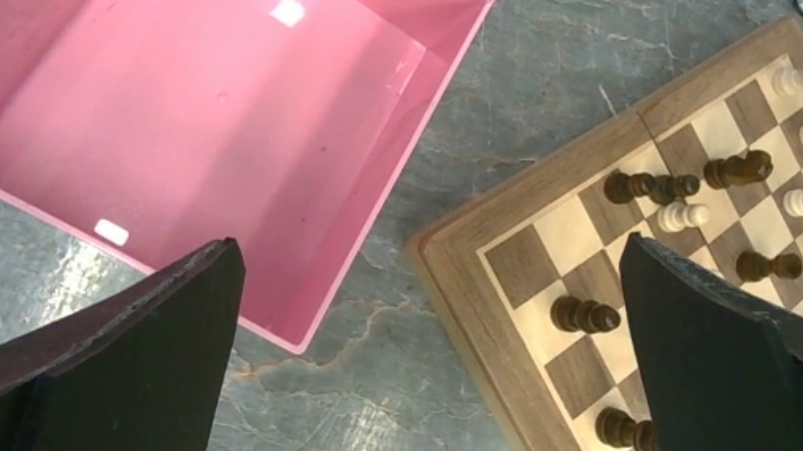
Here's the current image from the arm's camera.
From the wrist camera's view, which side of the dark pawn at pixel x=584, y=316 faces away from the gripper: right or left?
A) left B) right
B
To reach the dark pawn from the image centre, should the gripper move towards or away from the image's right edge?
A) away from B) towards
B
